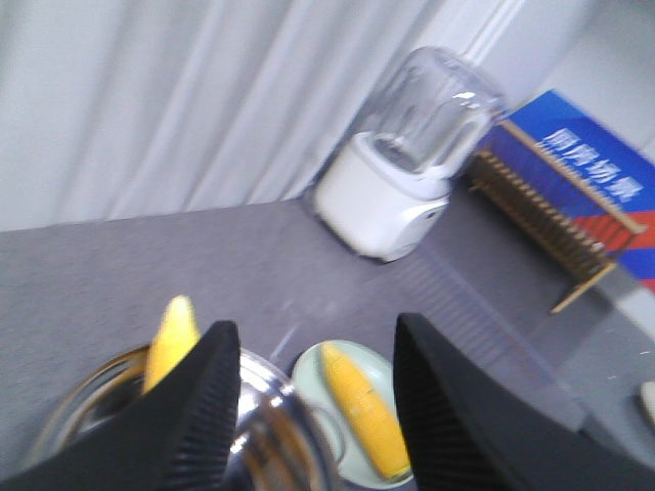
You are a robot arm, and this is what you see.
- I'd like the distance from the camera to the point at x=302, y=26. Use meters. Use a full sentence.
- From where the picture was taken, the point at x=302, y=26 is about 0.722m away.
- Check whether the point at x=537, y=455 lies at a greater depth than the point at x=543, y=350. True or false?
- false
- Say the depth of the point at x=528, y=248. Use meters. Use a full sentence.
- The depth at the point at x=528, y=248 is 1.394m.
